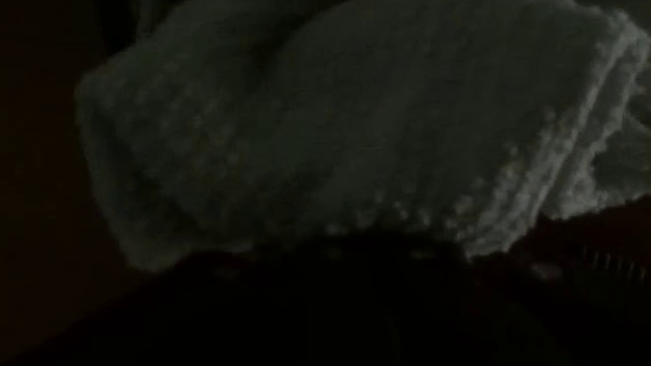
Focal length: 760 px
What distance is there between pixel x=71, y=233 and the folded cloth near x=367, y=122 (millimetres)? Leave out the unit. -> 216
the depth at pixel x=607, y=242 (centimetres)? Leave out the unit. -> 34.0
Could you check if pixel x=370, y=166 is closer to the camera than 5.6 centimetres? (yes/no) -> No
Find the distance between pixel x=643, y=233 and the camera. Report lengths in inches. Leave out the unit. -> 13.4
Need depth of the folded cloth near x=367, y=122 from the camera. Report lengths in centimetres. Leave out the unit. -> 13.8
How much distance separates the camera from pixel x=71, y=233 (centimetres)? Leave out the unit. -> 31.8
